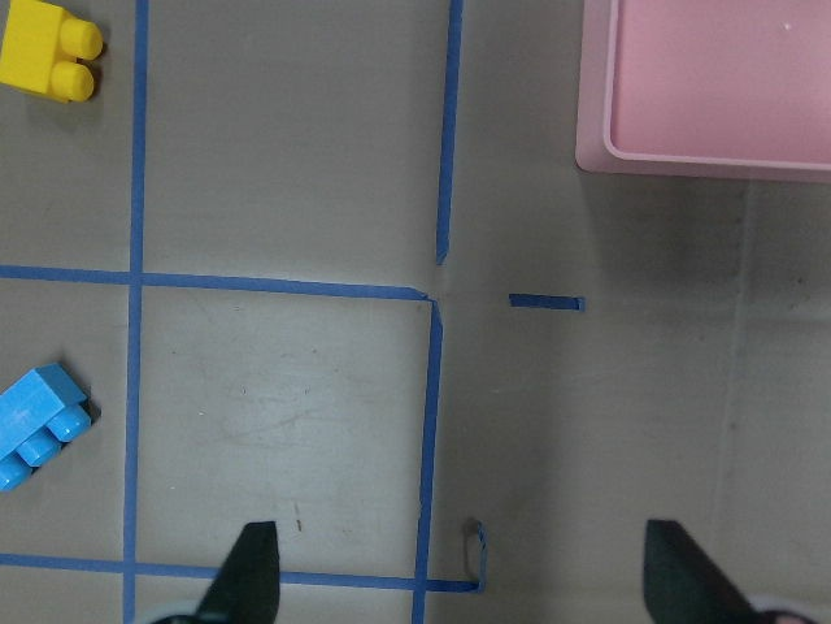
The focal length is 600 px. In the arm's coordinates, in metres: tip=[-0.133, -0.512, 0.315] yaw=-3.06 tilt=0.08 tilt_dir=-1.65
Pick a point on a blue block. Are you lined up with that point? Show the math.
Blue block: at (44, 416)
Going straight down, the gripper lands at: (433, 372)
Error right in the picture ≈ -0.294 m
Error up in the picture ≈ -0.023 m
Picture right, in the arm's axes = (cos(yaw), sin(yaw)) = (cos(-3.06), sin(-3.06)) = (-0.997, -0.082)
Picture up, in the arm's axes = (-sin(yaw), cos(yaw)) = (0.082, -0.997)
Move = error right · picture right + error up · picture up = -0.294 · (-0.997, -0.082) + (-0.023) · (0.082, -0.997) = (0.291, 0.047) m
Target = tip + move = (-0.133, -0.512) + (0.291, 0.047) = (0.158, -0.465) m
Length of the move = √(0.291² + 0.047²) = 0.295 m
Lined up (within 0.02 m)? 0.295 ≥ 0.02, so no
